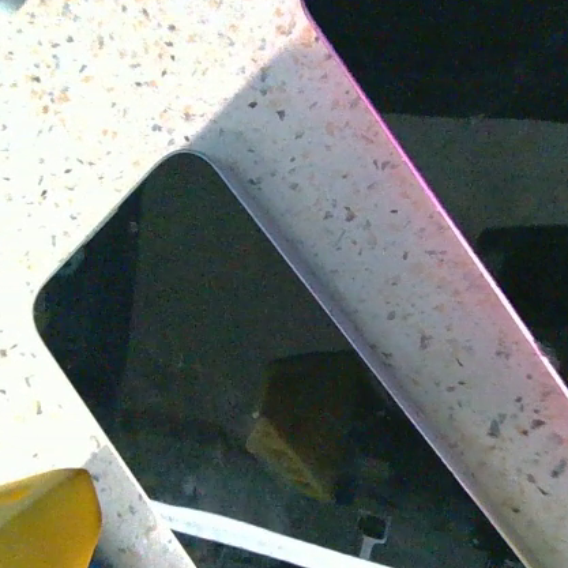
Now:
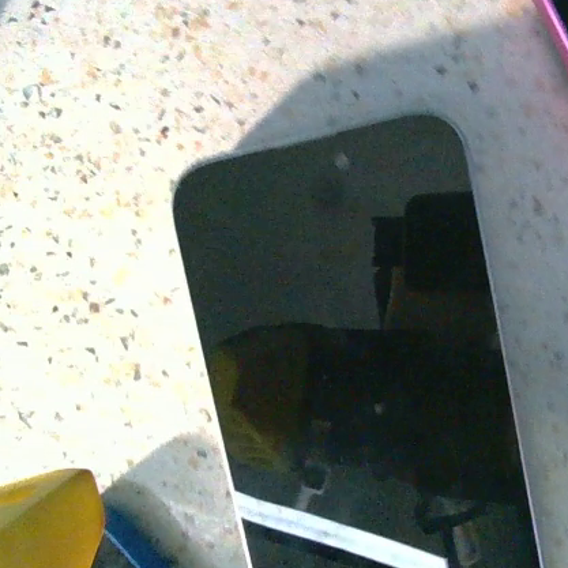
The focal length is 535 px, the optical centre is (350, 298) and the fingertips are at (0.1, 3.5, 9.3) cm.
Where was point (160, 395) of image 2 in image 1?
[58, 425]
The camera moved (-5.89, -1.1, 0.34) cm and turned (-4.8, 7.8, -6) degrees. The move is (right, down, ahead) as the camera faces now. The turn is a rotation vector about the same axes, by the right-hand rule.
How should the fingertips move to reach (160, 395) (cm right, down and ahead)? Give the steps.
Same point in image 1: (58, 425)
Lens distortion: small
With the camera's turn undone = (58, 425) rotated by (4.8, -7.8, 6) degrees = (-50, 351)
Parallax in x = -50 − 160 = -210 px
Pixels from centre = -50 − 350 = -400 px
Depth = (focal length × move right − pixels from centre × move ahead) / parallax = (535 × (-5.89) − (-400) × 0.34) / (-210) = (-3151.15 − (-136)) / (-210) = -3015.15 / (-210) = 14.4 cm
Right of the camera = (x − centre x) × depth / focal length = (160 − 350) × 14.4 / 535 = -5.1 cm
Down from the camera = (y − centre y) × depth / focal length = (395 − 298) × 14.4 / 535 = 2.6 cm
From the fingertips = (right, down, depth) − fingertips = (-5.1, 2.6, 14.4) − (0.1, 3.5, 9.3) = (-5.2, -0.9, 5.1) cm
Would closing now pinch that exact spot? no
